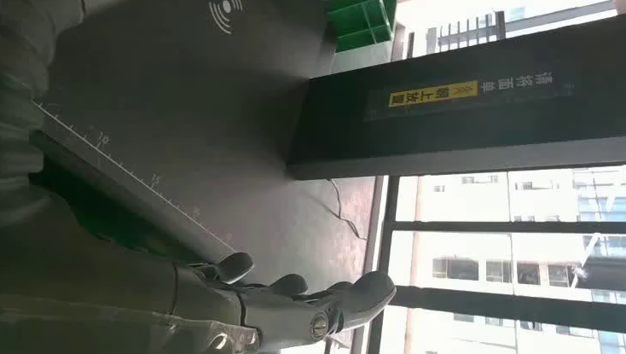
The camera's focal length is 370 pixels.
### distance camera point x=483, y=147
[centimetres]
35.0 centimetres.

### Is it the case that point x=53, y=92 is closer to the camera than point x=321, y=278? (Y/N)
Y.

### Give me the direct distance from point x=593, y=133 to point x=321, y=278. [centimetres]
37.4 centimetres.

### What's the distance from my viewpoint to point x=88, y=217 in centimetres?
24.8 centimetres.

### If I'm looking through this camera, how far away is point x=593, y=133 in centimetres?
31.7 centimetres.

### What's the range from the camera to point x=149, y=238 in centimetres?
28.0 centimetres.

